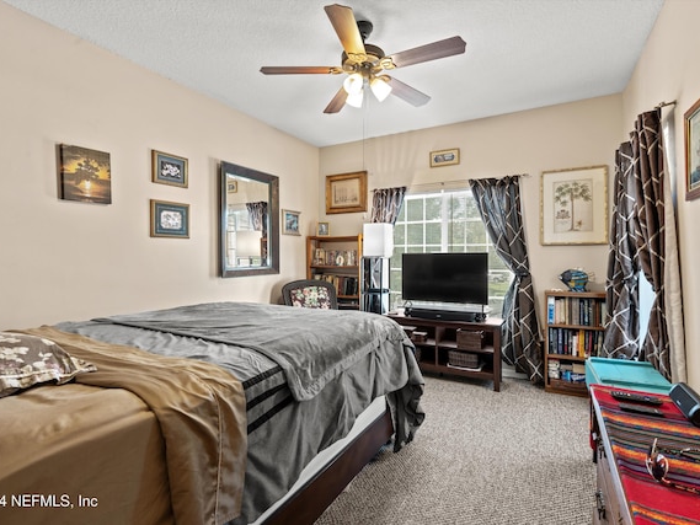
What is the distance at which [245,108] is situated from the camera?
12.0 ft

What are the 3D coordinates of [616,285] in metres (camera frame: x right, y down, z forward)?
(2.08, 0.18, 2.81)

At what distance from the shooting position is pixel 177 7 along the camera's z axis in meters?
2.19

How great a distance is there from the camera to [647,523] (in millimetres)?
650

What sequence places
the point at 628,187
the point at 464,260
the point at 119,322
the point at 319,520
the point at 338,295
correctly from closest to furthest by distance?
the point at 319,520 < the point at 119,322 < the point at 628,187 < the point at 464,260 < the point at 338,295

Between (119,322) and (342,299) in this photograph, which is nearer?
(119,322)

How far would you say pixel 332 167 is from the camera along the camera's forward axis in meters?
4.85

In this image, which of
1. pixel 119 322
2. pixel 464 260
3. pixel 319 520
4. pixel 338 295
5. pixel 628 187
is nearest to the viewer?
pixel 319 520

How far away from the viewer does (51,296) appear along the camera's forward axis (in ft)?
7.66

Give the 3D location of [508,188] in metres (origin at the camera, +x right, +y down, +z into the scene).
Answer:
(1.63, -0.76, 3.72)

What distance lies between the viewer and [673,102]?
1949 millimetres

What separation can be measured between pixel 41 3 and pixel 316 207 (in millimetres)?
3149

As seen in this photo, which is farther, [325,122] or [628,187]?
[325,122]

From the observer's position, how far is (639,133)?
7.22 ft

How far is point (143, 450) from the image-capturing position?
0.88 m

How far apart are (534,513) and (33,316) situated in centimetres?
300

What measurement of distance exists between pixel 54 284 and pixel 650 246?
361 cm

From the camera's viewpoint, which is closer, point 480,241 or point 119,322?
point 119,322

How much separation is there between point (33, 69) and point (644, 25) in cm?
384

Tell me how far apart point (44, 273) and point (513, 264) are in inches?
151

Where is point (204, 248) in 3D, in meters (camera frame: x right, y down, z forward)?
(-1.34, -0.12, 3.39)

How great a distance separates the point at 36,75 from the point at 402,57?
2255 mm

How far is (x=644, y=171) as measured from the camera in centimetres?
211
